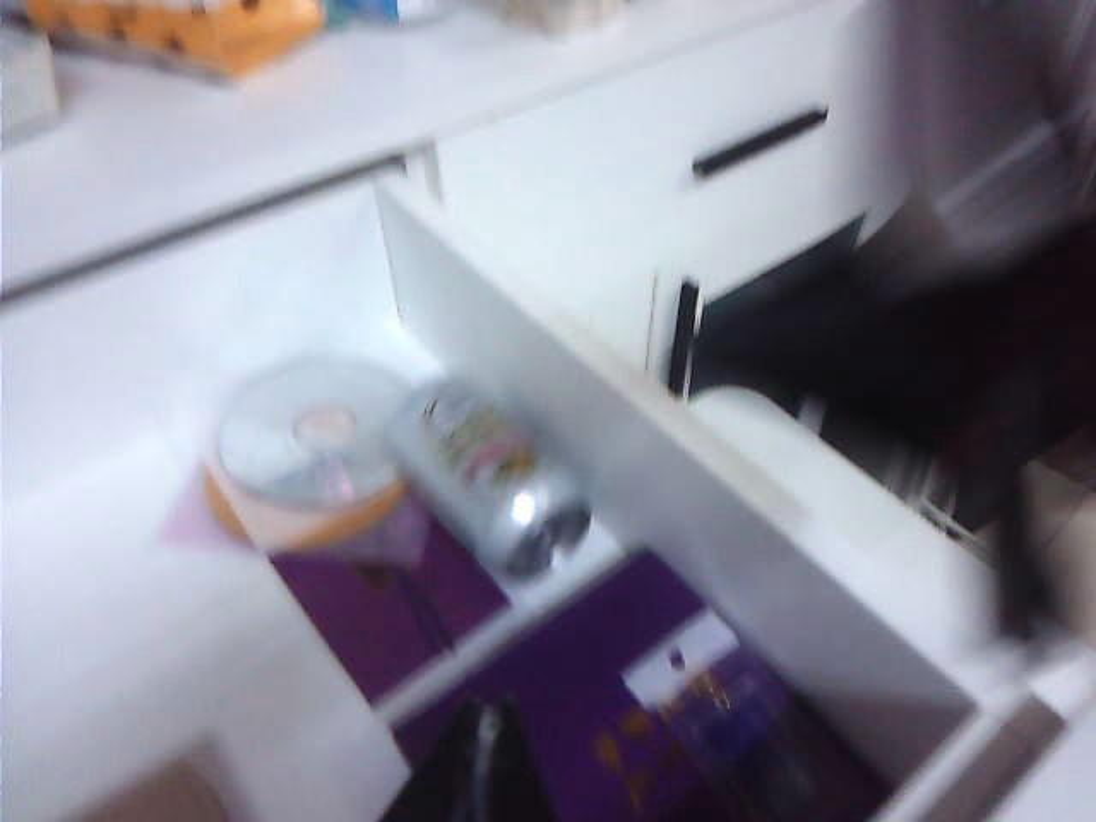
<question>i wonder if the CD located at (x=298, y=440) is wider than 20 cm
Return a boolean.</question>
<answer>False</answer>
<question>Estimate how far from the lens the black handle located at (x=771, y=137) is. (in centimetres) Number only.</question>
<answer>64.3</answer>
